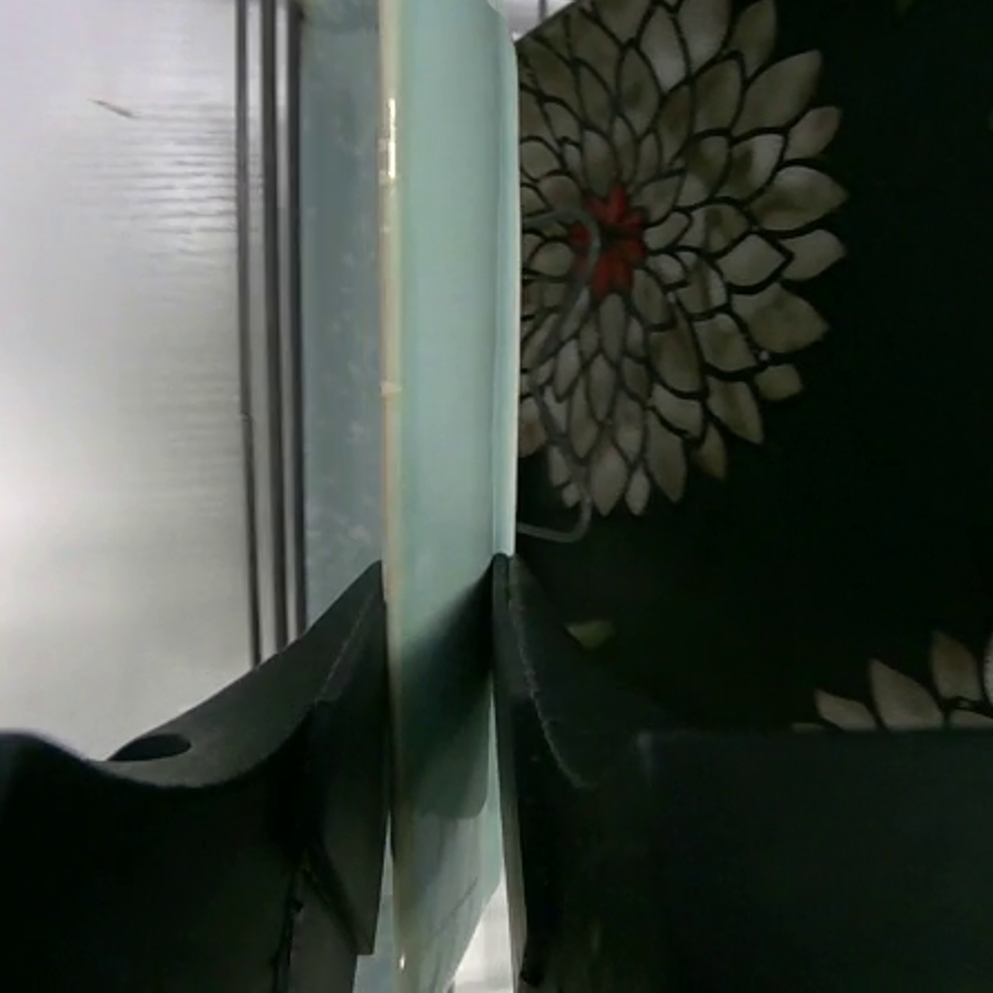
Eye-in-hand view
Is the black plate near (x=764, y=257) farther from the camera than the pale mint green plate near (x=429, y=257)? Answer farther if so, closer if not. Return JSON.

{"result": "farther"}

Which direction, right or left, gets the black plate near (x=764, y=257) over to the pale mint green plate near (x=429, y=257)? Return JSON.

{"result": "left"}

